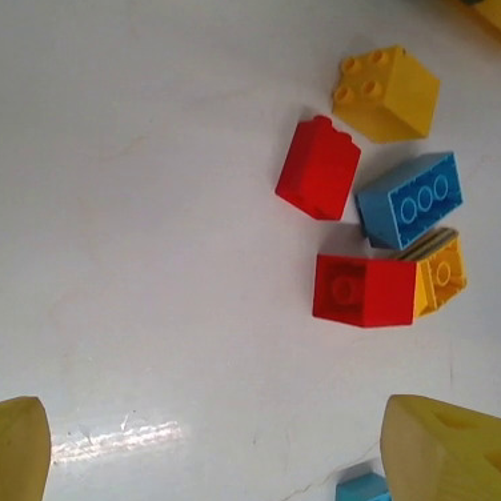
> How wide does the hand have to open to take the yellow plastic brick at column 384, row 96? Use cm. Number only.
5.3
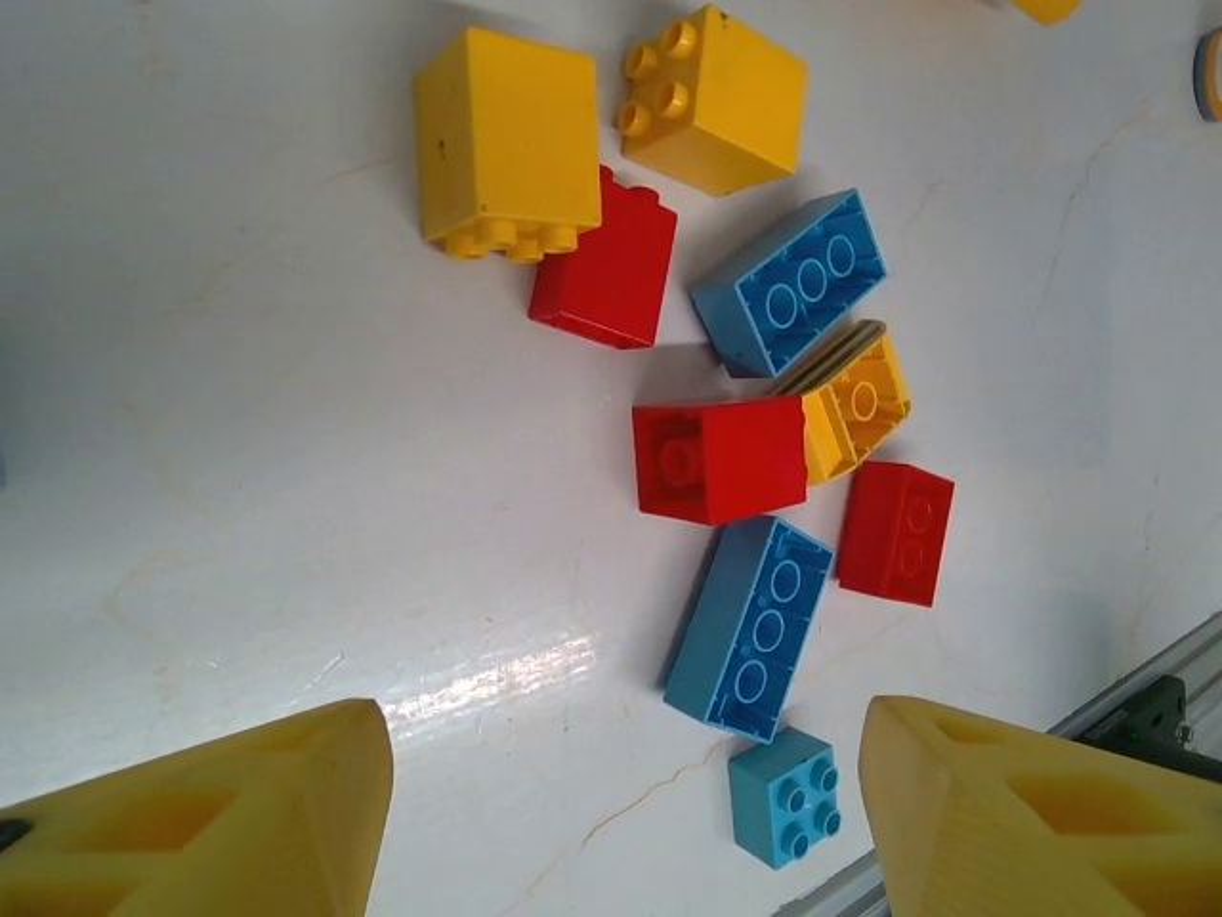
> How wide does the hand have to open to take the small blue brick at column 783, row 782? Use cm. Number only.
3.6
